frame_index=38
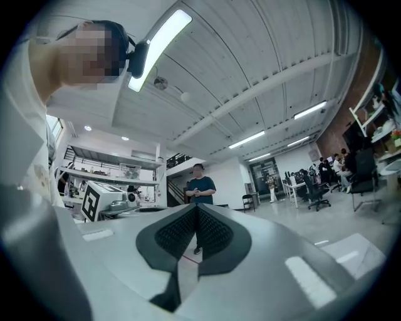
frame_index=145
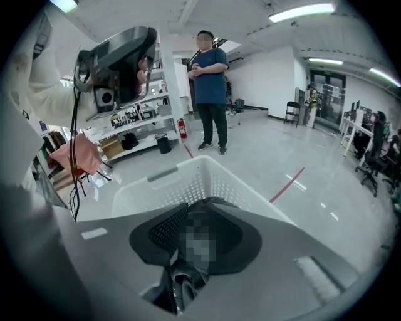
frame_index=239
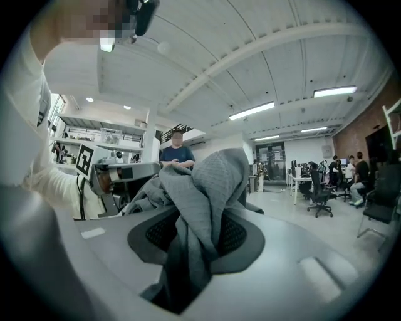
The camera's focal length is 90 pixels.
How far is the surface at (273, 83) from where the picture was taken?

Estimated at 1.43 m.

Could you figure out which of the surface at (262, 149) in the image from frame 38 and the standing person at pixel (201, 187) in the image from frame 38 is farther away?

The surface at (262, 149) in the image from frame 38 is further away.

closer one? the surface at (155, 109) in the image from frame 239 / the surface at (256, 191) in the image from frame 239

the surface at (155, 109) in the image from frame 239

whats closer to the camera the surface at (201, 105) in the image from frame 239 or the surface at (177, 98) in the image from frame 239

the surface at (177, 98) in the image from frame 239

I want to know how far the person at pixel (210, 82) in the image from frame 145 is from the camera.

Roughly 0.97 m.

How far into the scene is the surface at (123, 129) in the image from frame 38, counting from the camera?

Somewhere near 2.08 m.

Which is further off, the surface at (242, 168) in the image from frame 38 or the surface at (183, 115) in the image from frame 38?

I'd go with the surface at (242, 168) in the image from frame 38.

